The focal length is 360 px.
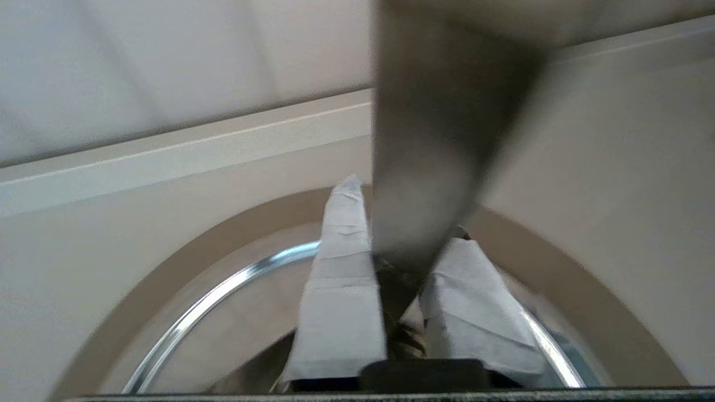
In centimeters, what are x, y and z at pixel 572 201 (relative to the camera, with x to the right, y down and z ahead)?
(13.7, -0.1, 23.1)

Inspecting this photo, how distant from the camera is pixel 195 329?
7.58 inches

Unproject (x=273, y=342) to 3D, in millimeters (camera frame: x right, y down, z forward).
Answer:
(-45, 73, 186)

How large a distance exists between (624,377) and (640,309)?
0.041 m

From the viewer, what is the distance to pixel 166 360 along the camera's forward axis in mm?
184

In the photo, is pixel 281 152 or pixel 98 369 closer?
pixel 98 369

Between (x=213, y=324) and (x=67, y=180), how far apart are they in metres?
0.154

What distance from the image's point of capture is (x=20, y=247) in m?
0.234

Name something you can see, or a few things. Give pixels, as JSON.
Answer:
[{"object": "flat metal utensil handle", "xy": [430, 168]}]

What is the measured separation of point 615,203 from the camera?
0.228 metres

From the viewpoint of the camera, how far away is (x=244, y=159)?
0.262 meters

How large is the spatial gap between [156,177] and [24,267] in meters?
0.094

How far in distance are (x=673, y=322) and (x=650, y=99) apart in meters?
0.183

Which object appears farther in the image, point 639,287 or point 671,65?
point 671,65

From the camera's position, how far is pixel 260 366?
0.585ft

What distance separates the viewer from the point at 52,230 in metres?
0.239

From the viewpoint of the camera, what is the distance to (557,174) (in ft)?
0.799
